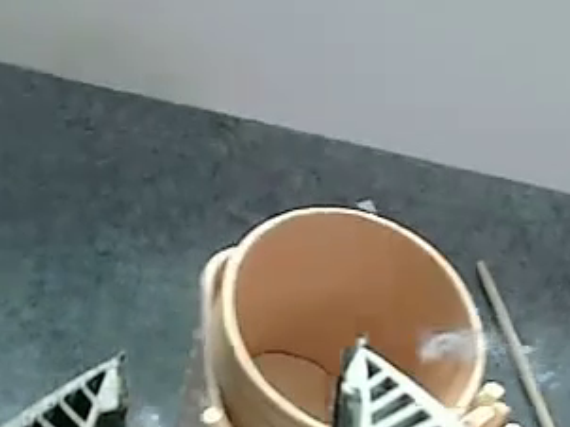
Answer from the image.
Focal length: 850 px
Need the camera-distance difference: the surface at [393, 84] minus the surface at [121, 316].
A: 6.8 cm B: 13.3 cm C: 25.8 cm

A

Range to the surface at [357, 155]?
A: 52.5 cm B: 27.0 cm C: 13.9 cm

A

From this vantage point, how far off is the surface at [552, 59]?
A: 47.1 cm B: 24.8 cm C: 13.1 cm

A

